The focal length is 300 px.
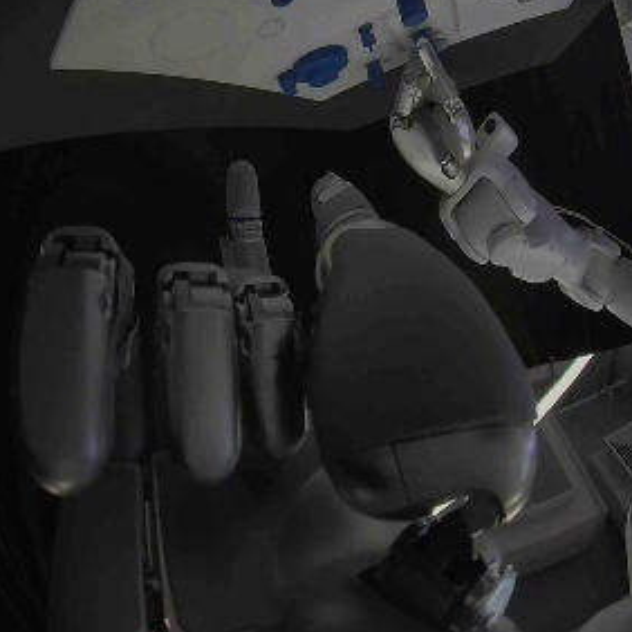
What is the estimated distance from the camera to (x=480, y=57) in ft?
1.293

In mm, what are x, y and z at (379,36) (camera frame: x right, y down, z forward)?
(70, -230, 251)

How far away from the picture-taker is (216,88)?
26.8 centimetres

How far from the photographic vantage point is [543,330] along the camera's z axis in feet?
3.651

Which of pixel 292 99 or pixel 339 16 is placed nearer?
pixel 339 16

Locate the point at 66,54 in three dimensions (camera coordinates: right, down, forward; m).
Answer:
(-0.162, -0.124, 0.117)

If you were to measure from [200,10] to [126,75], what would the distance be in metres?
0.092

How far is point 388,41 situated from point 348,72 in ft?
0.262

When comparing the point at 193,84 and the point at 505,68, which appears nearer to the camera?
the point at 193,84

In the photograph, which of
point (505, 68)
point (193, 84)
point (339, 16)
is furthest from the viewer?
point (505, 68)

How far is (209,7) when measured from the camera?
0.140 metres

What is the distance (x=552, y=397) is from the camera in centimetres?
131.6

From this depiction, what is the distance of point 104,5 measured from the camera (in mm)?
98

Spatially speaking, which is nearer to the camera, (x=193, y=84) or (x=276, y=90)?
(x=193, y=84)

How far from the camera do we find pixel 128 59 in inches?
6.11

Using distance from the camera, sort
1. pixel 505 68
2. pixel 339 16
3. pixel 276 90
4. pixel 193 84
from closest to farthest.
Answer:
pixel 339 16, pixel 193 84, pixel 276 90, pixel 505 68

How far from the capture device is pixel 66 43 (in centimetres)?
10.8

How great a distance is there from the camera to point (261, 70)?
0.838ft

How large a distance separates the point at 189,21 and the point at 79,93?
115 mm

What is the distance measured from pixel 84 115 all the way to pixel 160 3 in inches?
6.07

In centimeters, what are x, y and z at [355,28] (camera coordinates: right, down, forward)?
(3.9, -21.2, 22.3)

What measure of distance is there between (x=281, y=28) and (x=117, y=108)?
6.82 inches

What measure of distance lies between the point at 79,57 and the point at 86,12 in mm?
42
